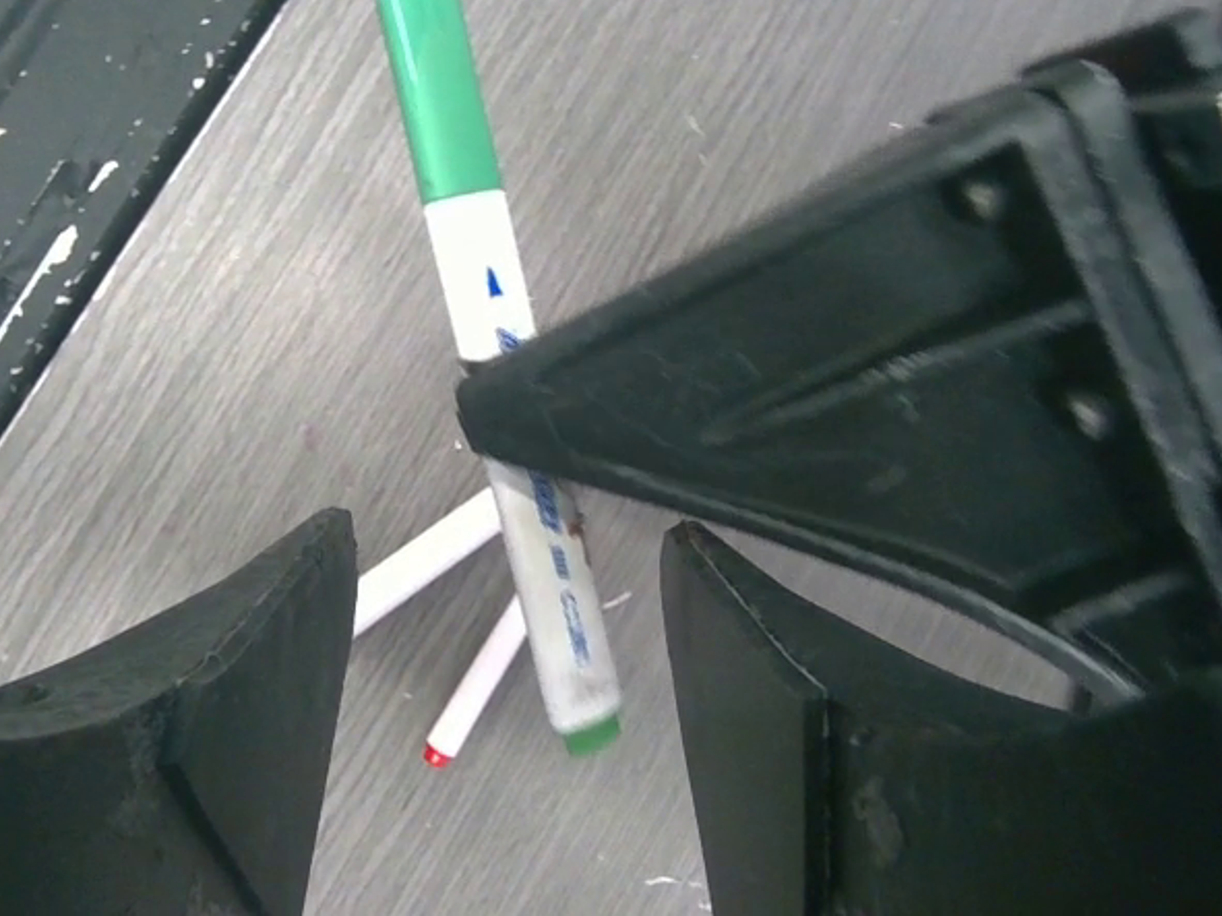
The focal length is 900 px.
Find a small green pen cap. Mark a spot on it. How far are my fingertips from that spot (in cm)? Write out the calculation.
Where the fingertips would meet: at (504, 539), depth ≈ 14.9 cm
Small green pen cap: at (420, 5), depth ≈ 12.3 cm
Forward = object depth - fingertip depth = 12.3 - 14.9 = -2.6 cm
Right of the fingertips ≈ -1.1 cm
Down from the fingertips ≈ -7.7 cm
Straight-line distance = sqrt(forward^2 + right^2 + down^2) = sqrt((-2.6)^2 + (-1.1)^2 + (-7.7)^2) = 8.2 cm
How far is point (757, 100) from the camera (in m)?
0.280
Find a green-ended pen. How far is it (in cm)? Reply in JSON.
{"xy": [464, 197], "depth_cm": 12.8}
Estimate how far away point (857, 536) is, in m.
0.125
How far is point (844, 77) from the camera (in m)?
0.286
